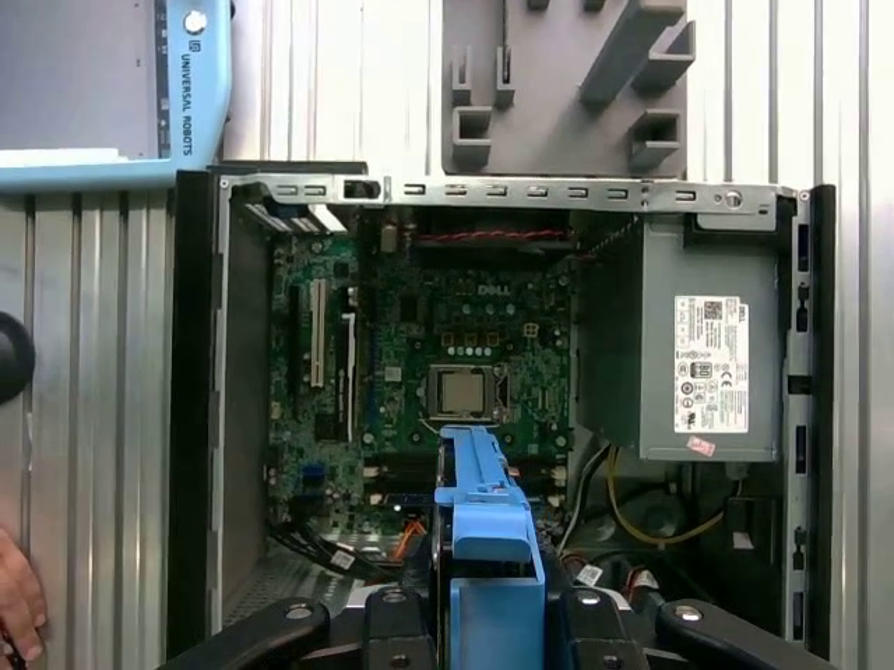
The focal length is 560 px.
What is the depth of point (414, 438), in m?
0.45
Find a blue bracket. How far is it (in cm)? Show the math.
Location: (495, 610)
Opposite edges: (453, 551), (537, 543)
Apparent span = √((537 − 453)² + (551 − 543)²) = 84 px
Actual span ≈ 2.1 cm
Distance from the camera = focal length × actual span ÷ apparent span = 560 × 2.1 ÷ 84 = 14.0 cm
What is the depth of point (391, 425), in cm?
45.0
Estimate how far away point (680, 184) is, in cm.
30.1
